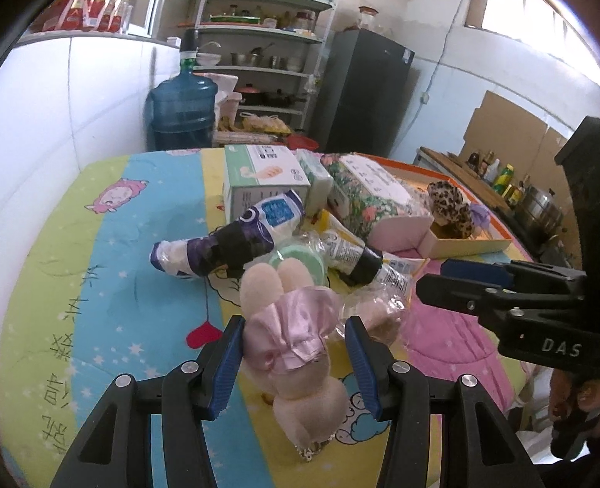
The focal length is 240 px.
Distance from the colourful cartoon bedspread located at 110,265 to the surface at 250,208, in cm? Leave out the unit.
14.2
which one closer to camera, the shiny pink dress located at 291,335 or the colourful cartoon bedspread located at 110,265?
shiny pink dress
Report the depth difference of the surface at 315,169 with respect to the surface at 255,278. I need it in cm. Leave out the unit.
13.2
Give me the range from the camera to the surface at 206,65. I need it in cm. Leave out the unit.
131.9
